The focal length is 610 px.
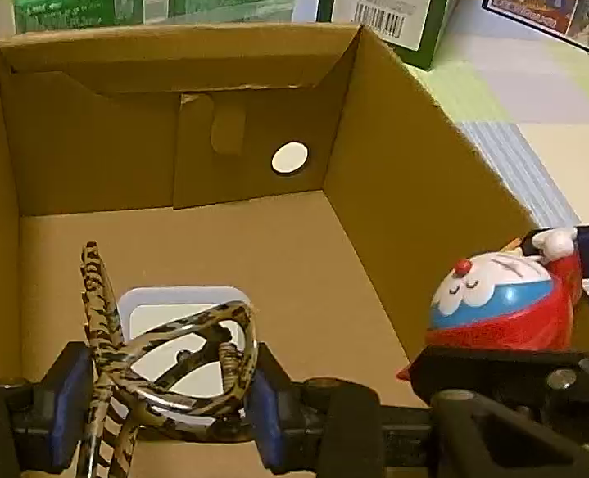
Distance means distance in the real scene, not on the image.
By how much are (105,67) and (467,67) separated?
1.407ft

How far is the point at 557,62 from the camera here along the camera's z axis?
671 millimetres

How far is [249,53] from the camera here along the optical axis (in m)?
0.323

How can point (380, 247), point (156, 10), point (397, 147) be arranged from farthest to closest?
point (156, 10) → point (380, 247) → point (397, 147)

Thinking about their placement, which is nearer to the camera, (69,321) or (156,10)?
(69,321)

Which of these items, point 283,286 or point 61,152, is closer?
point 61,152

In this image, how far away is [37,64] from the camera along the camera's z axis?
286 millimetres

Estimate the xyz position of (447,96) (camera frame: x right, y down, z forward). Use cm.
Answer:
(14.9, -13.2, 56.0)

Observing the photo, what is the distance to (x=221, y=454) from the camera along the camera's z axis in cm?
27.9

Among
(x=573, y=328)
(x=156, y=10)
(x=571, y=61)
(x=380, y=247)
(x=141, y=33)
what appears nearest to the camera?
(x=573, y=328)

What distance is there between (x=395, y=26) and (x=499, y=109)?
0.128 m

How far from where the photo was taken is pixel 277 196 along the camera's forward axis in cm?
41.4

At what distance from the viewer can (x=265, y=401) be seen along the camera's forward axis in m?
0.114

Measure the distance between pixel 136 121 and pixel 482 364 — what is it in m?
0.250

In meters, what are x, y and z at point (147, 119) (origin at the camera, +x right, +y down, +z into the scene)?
(-0.082, -0.068, 0.335)

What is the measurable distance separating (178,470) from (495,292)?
6.92 inches

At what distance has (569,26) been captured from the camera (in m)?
0.708

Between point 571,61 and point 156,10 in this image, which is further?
point 571,61

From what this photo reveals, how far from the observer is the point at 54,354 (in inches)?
11.65

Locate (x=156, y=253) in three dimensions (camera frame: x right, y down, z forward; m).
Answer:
(-0.083, 0.009, 0.362)

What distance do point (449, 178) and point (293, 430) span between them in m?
0.207

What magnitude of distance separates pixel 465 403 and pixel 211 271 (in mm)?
275

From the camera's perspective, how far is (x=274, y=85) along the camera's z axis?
0.343 m
